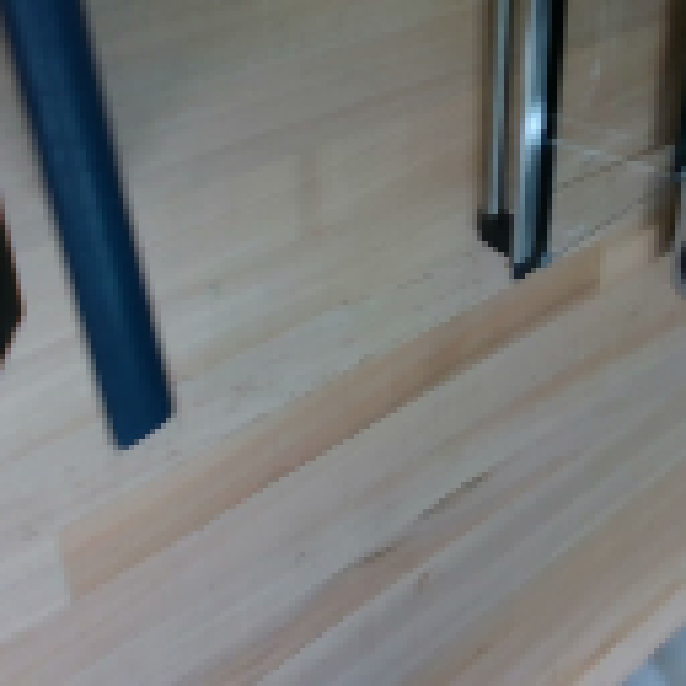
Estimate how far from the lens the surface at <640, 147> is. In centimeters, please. 47 centimeters
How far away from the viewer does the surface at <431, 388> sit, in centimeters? 45 centimeters
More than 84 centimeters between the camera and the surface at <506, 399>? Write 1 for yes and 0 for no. 0
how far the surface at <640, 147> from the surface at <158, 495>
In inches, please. 15 inches
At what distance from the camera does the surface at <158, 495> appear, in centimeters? 36 centimeters
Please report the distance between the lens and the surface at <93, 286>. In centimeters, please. 18 centimeters
